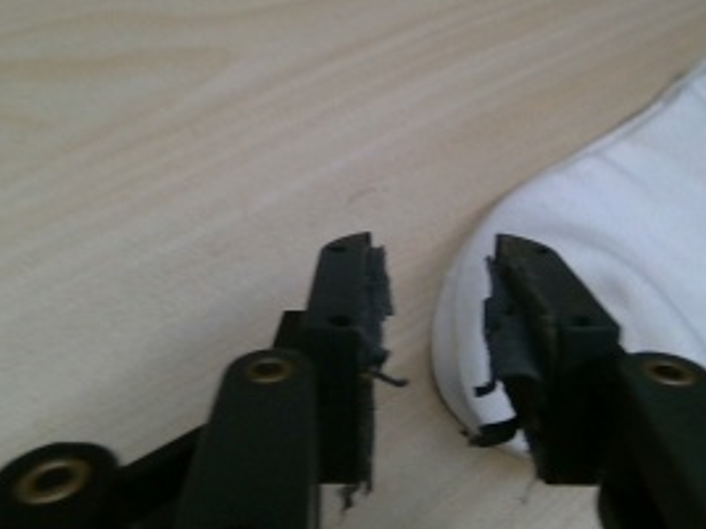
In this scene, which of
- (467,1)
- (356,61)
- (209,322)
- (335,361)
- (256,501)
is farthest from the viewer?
(467,1)

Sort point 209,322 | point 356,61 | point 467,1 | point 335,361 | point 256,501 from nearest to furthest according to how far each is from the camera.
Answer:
point 256,501 < point 335,361 < point 209,322 < point 356,61 < point 467,1

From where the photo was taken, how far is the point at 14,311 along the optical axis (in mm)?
128

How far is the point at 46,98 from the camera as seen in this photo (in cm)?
15.3

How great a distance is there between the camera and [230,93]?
0.540ft

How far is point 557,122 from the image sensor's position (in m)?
0.185

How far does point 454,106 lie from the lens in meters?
0.179

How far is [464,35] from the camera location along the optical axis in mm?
195

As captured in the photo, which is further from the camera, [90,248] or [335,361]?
[90,248]

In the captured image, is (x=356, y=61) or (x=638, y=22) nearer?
(x=356, y=61)

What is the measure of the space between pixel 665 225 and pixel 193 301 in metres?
0.140

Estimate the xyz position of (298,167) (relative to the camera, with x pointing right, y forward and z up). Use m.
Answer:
(-0.015, 0.158, 0.027)

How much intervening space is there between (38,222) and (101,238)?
0.015 metres

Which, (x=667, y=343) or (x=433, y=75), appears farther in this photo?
(x=433, y=75)

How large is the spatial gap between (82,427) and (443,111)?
0.426ft

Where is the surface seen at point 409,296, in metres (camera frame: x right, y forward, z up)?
(0.015, 0.147, -0.008)

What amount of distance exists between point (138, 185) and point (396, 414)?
85 mm

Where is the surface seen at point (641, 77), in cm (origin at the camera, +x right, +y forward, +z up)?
(10.7, 20.4, 6.9)

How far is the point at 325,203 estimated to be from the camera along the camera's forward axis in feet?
0.507

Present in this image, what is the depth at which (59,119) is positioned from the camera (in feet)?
0.494

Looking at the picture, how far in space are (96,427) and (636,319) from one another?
134 millimetres

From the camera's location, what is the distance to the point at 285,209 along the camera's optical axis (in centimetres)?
15.2

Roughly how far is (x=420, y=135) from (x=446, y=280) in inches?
1.90
